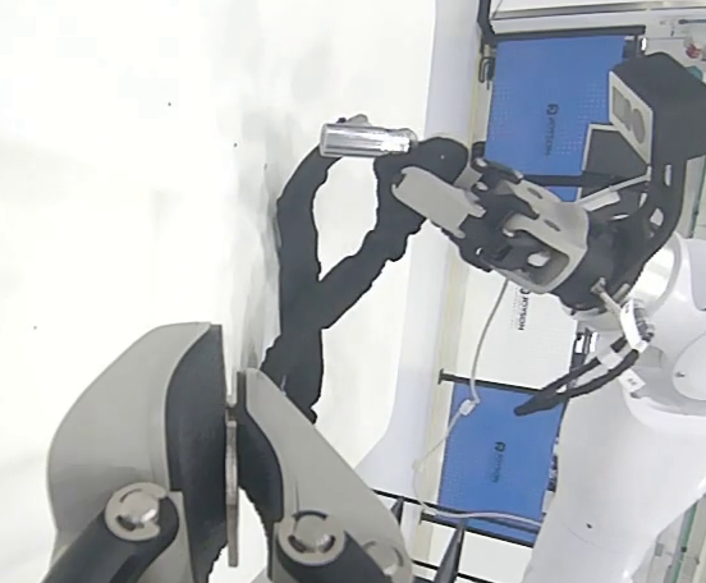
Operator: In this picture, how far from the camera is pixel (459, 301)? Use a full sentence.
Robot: Pixel (459, 301) appears at a camera distance of 4099 millimetres.
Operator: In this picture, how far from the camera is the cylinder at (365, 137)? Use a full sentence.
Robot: The cylinder at (365, 137) appears at a camera distance of 399 millimetres.
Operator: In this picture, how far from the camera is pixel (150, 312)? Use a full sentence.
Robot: Pixel (150, 312) appears at a camera distance of 306 millimetres.
